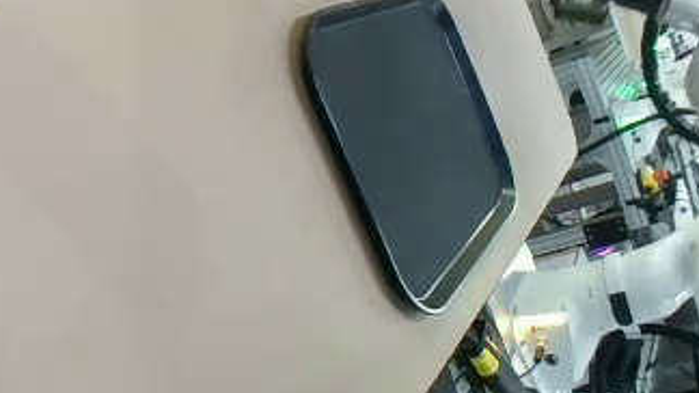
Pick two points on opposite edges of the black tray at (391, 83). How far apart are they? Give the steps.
True size ≈ 26.2 cm
Opposite edges: (359, 2), (469, 270)
Apparent size = √((469 - 359)² + (270 - 2)²) = 290 px
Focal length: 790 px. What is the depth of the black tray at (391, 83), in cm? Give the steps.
Distance = focal length · true size / apparent size = 790 · 26.2 / 290 = 71.4 cm
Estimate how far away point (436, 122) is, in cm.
75.2
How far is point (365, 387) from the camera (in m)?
0.547
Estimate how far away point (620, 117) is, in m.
2.527
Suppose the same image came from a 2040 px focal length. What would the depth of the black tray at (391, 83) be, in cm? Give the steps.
Distance = focal length · true size / apparent size = 2040 · 26.2 / 290 = 184.3 cm
